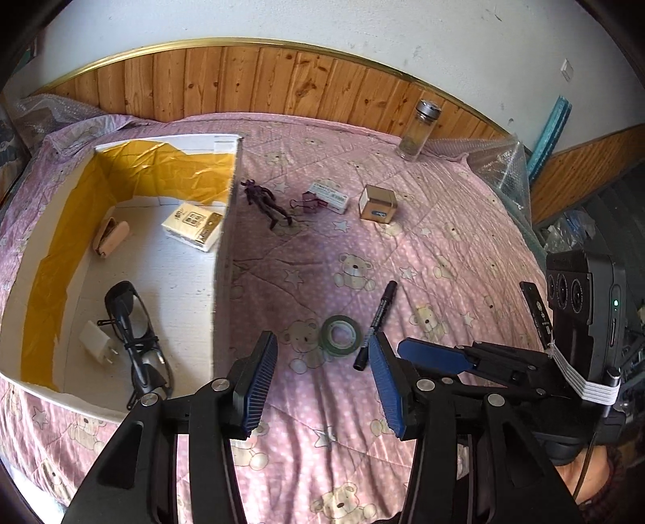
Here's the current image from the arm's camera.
pixel <311, 263> z distance from camera (meters):
0.327
depth order pixel <415, 429> vs pixel <264, 328> - farther:
pixel <264, 328>
pixel <315, 376> observed depth (meters):
0.243
